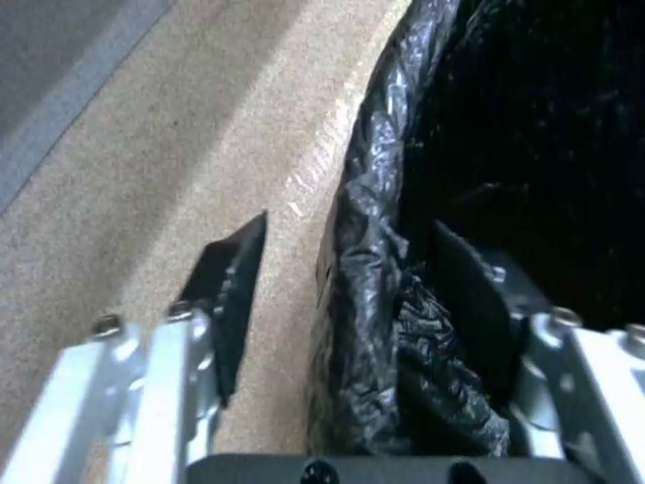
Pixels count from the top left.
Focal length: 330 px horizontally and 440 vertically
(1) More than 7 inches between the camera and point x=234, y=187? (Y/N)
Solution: Y
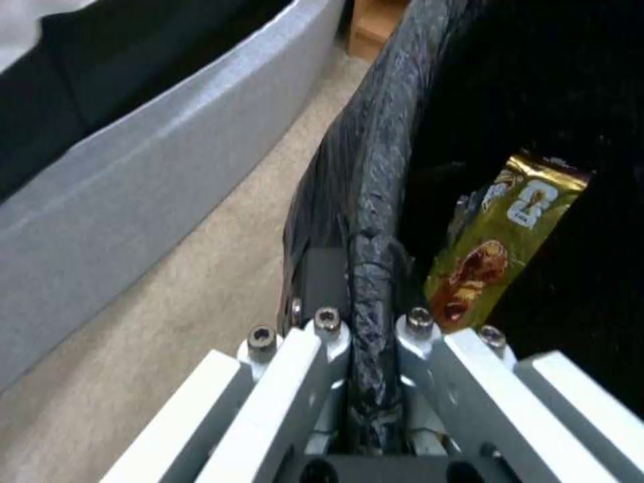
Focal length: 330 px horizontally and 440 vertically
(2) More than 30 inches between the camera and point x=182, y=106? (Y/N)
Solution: N
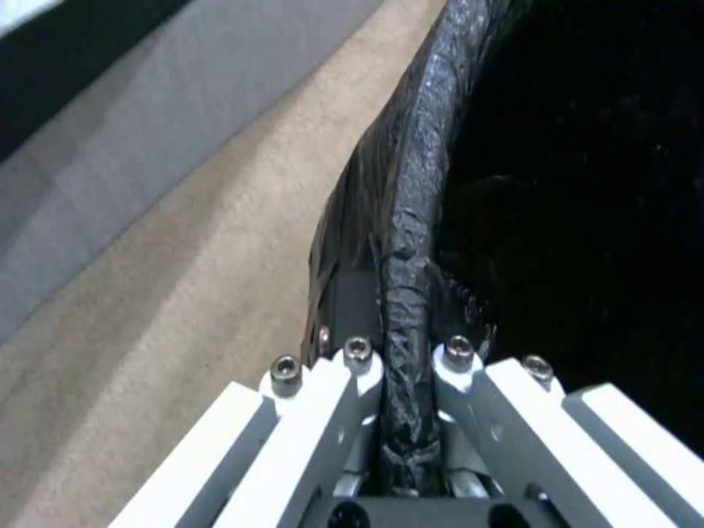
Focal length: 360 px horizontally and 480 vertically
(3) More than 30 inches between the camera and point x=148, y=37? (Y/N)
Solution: N
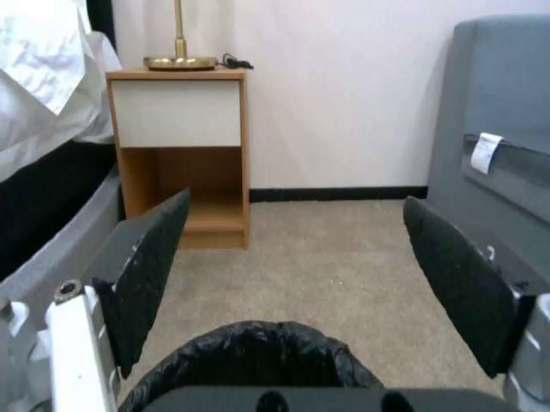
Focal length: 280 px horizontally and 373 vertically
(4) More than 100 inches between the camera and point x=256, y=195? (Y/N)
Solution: N
